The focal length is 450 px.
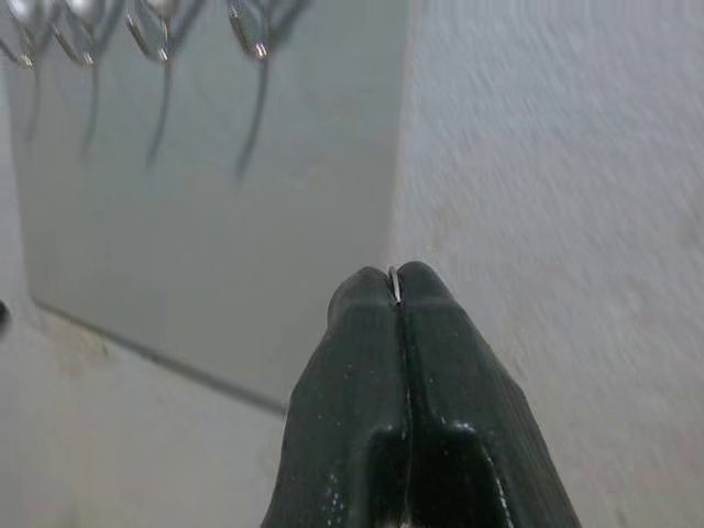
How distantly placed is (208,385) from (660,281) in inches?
7.41

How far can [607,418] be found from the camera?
0.427ft

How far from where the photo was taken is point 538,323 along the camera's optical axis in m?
0.135

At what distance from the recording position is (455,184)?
0.459 feet

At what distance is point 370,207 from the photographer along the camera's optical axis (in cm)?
15.5

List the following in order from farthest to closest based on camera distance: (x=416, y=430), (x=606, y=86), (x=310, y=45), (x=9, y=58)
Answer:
(x=9, y=58) → (x=310, y=45) → (x=606, y=86) → (x=416, y=430)

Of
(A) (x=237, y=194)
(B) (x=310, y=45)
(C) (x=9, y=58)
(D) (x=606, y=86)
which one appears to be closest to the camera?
(D) (x=606, y=86)

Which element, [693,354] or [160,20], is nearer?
[693,354]

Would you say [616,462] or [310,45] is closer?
[616,462]

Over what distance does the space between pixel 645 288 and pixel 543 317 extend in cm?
2.8

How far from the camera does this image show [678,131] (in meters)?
0.110

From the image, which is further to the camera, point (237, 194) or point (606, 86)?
point (237, 194)

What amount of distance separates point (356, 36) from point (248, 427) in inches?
6.72

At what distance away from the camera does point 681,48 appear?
106 millimetres

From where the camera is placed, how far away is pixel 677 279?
0.116 metres

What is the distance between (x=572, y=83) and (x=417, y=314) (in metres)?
0.088

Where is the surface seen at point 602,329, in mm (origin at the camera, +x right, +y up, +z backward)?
(72, -20, -127)

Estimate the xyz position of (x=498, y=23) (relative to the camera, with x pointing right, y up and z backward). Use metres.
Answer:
(0.041, 0.067, -0.124)

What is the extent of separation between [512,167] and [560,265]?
3.2 cm

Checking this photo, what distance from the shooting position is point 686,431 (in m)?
0.120

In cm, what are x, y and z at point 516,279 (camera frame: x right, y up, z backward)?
(5.1, -0.7, -13.6)

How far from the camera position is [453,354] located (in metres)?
0.064
